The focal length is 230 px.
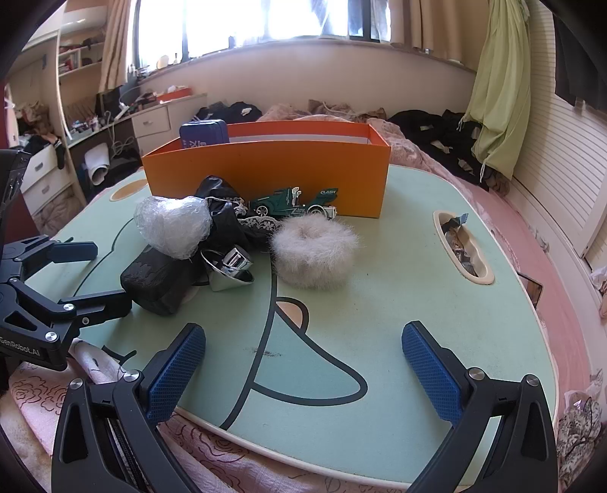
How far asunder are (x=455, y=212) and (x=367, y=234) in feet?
0.441

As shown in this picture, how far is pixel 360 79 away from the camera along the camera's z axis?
3.553 ft

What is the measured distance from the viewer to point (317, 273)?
0.466 ft

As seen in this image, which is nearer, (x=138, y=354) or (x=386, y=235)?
(x=138, y=354)

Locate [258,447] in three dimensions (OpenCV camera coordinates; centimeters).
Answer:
(-2.0, 8.5, 7.7)

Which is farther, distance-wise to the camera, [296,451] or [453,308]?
[453,308]

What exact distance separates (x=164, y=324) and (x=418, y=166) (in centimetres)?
85.8

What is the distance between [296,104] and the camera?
51.17 inches

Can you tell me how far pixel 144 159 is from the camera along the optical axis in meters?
0.193

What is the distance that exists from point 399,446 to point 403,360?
49mm

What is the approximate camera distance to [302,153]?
181 millimetres

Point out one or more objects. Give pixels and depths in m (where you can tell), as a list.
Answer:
- blue tin (203,132): 0.215 m
- black pouch (159,280): 0.123 m
- grey fur ring (315,254)
- orange box (273,167): 0.192 m
- clear plastic wad (173,223)
- green toy car (292,203): 0.188 m

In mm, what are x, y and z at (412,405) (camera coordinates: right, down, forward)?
(55, 75, 90)

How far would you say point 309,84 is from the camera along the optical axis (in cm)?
119.1

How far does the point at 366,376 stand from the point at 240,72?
183.0cm

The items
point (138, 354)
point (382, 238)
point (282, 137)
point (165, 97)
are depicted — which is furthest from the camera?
point (165, 97)

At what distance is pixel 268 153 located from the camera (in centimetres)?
18.4

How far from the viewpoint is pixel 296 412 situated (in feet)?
0.304
